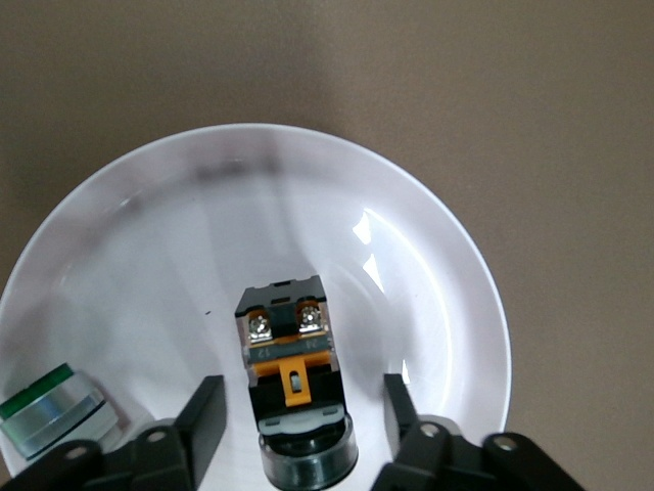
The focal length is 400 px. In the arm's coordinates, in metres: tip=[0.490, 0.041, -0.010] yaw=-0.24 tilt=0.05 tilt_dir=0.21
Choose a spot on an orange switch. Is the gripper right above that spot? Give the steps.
Orange switch: pixel (291, 368)
Spot straight below the gripper: (303, 391)
Error right in the picture ≈ -0.003 m
Error up in the picture ≈ 0.025 m
Picture right, in the arm's axes = (cos(yaw), sin(yaw)) = (cos(-0.24), sin(-0.24)) = (0.971, -0.238)
Picture up, in the arm's axes = (-sin(yaw), cos(yaw)) = (0.238, 0.971)
Move = error right * picture right + error up * picture up = -0.003 * (0.971, -0.238) + 0.025 * (0.238, 0.971) = (0.003, 0.025) m
Goal = tip + move = (0.490, 0.041) + (0.003, 0.025) = (0.493, 0.066) m
Distance to move = sqrt(0.003^2 + 0.025^2) = 0.025 m
Lined up (within 0.02 m)? 0.025 >= 0.02, so no
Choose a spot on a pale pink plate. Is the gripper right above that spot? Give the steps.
Pale pink plate: pixel (450, 235)
Spot straight below the gripper: (303, 391)
Error right in the picture ≈ 0.054 m
Error up in the picture ≈ 0.065 m
Picture right, in the arm's axes = (cos(yaw), sin(yaw)) = (cos(-0.24), sin(-0.24)) = (0.971, -0.238)
Picture up, in the arm's axes = (-sin(yaw), cos(yaw)) = (0.238, 0.971)
Move = error right * picture right + error up * picture up = 0.054 * (0.971, -0.238) + 0.065 * (0.238, 0.971) = (0.068, 0.050) m
Goal = tip + move = (0.490, 0.041) + (0.068, 0.050) = (0.558, 0.091) m
Distance to move = sqrt(0.068^2 + 0.050^2) = 0.084 m
Lined up (within 0.02 m)? 0.084 >= 0.02, so no
